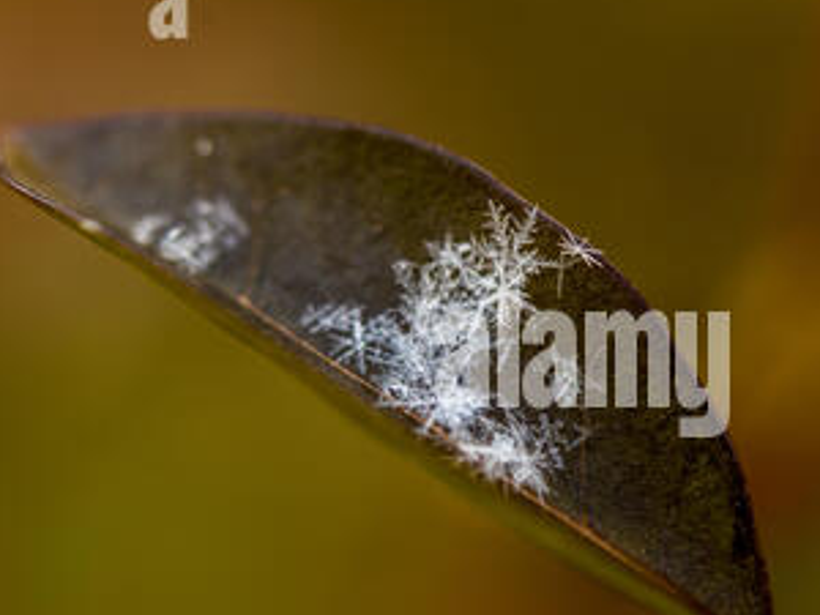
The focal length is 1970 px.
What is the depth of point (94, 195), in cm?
5.5
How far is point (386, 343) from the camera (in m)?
0.057
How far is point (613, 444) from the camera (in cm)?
5.7
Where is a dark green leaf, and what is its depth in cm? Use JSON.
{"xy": [343, 258], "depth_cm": 5.7}
